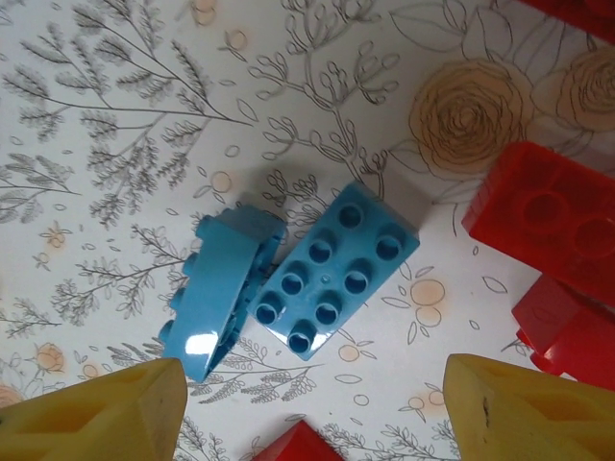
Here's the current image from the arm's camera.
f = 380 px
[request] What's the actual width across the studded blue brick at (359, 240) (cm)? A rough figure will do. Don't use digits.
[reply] three centimetres
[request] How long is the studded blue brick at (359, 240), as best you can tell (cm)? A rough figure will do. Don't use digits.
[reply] six centimetres
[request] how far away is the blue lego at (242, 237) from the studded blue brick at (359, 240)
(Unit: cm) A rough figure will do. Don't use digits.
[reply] four centimetres
